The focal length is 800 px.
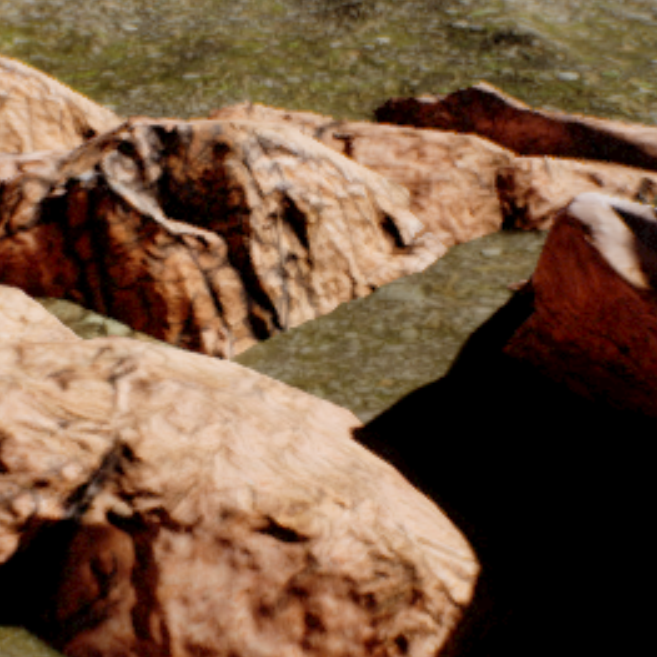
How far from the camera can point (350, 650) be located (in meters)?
14.4

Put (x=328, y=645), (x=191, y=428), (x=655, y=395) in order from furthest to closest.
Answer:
(x=655, y=395)
(x=191, y=428)
(x=328, y=645)

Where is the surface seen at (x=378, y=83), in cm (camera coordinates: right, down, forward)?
(302, -1547, 5098)

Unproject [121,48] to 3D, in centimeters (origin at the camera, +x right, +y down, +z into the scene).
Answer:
(-1550, -2077, 5844)

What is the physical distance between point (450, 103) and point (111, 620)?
3413cm

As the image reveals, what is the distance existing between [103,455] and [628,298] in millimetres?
11932

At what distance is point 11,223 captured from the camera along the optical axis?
25.9m

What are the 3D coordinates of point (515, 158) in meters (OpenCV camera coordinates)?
(7.86, -7.22, 34.73)

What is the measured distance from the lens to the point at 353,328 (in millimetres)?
26493

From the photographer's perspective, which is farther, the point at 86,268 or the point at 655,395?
the point at 86,268

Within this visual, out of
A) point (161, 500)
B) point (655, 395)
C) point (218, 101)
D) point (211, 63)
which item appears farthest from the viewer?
point (211, 63)

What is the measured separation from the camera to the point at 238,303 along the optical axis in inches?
1015

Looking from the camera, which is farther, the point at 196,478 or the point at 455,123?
the point at 455,123

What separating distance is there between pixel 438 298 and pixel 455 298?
589mm

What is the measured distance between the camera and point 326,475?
16.9 m

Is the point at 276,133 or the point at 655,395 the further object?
the point at 276,133

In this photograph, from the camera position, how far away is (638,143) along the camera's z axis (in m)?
36.4

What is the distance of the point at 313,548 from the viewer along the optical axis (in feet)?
49.9

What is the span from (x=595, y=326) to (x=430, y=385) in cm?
510

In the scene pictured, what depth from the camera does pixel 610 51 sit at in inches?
2106

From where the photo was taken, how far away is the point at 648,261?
60.8 feet

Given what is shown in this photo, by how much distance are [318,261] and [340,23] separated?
39861 mm

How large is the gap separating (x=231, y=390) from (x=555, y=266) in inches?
345
